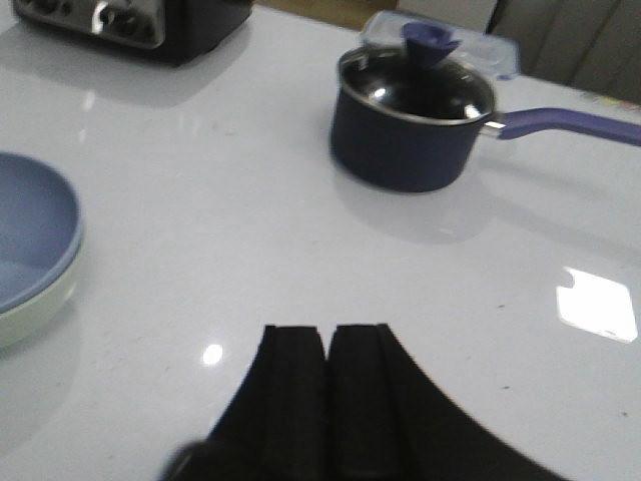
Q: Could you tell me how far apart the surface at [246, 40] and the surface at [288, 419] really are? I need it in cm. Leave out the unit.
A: 75.9
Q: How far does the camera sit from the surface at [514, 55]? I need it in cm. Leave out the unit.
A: 66.5
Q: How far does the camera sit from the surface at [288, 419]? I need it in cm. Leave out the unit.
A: 8.3
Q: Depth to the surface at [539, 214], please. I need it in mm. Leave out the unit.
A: 540
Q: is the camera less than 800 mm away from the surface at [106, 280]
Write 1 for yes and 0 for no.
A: 1
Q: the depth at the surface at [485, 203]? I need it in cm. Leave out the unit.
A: 53.9
